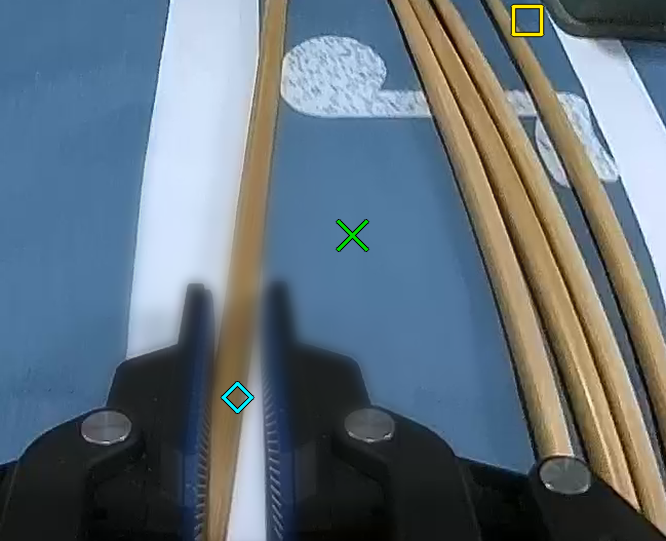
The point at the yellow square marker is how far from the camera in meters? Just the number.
0.199
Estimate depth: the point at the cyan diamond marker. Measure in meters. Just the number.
0.125
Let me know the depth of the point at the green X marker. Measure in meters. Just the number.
0.148
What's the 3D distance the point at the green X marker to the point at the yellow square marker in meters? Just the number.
0.111
